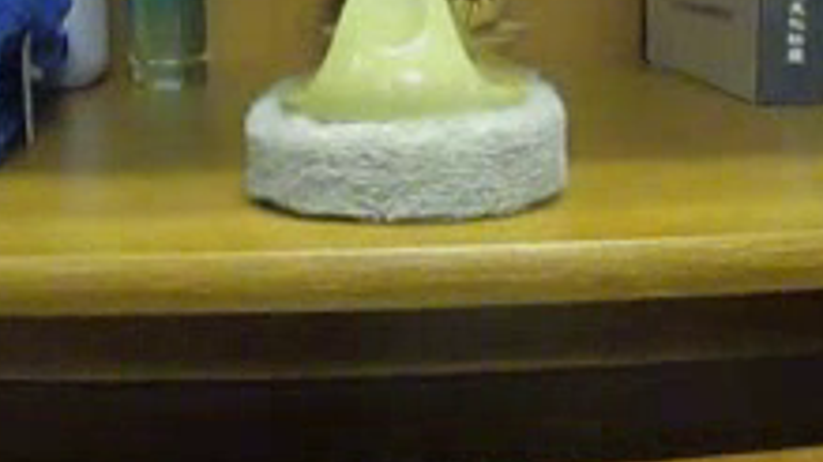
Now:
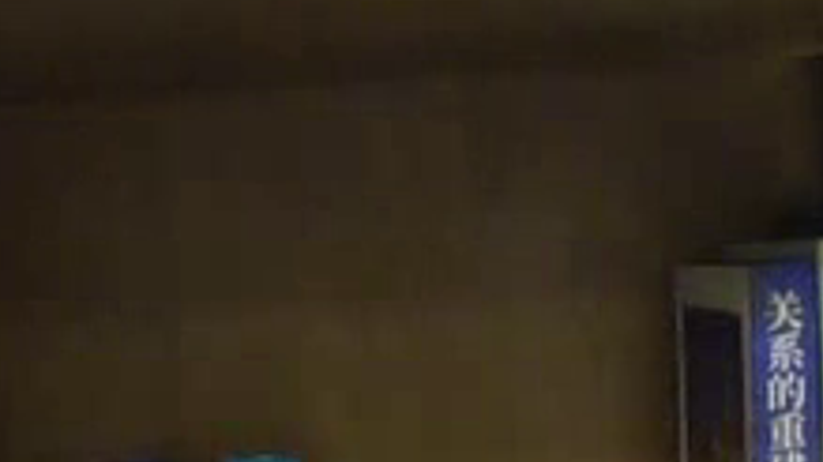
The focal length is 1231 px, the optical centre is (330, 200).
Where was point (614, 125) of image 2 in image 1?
out of view
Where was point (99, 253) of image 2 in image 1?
out of view
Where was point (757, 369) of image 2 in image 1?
out of view
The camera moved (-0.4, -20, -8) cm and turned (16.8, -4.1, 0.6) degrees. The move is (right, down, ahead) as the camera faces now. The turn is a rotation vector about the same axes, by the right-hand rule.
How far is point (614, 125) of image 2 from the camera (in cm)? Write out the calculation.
In image 1: out of view, so can't triangulate
Estimated depth ≈ 71.3 cm
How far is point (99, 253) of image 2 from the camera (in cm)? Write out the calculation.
In image 1: out of view, so can't triangulate
Estimated depth ≈ 71.8 cm
